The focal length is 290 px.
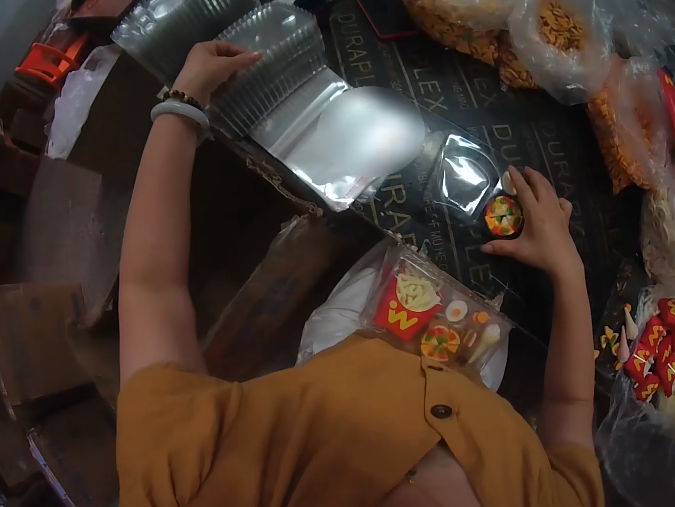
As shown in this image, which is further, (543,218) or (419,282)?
(419,282)

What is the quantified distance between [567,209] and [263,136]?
457 mm

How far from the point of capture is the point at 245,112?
36.9 cm

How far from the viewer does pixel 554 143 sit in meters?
0.357

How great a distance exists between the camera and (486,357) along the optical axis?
0.371 m

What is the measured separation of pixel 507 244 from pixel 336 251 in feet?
1.016

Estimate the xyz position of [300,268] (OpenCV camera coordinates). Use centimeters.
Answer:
(-6.2, 2.4, 48.4)

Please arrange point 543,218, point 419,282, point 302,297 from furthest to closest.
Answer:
point 302,297, point 419,282, point 543,218

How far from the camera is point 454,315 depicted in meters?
0.374

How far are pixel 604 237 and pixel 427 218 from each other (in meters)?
0.339

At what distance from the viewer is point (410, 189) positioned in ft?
1.259

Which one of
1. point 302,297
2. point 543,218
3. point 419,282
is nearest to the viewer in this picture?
point 543,218

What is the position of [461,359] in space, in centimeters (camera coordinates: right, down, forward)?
(17.7, 15.5, 37.1)

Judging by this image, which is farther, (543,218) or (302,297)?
(302,297)

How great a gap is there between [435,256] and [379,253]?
0.418 ft

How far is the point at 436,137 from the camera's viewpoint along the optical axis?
1.250ft

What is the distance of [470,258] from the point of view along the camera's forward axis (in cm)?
36.9

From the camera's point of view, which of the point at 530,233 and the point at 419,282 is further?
the point at 419,282

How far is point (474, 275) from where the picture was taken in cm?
36.6

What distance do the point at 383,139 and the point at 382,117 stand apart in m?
0.037

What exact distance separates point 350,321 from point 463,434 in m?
0.278

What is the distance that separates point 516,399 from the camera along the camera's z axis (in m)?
0.543

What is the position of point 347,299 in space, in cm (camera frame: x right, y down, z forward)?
(1.7, 8.0, 49.6)
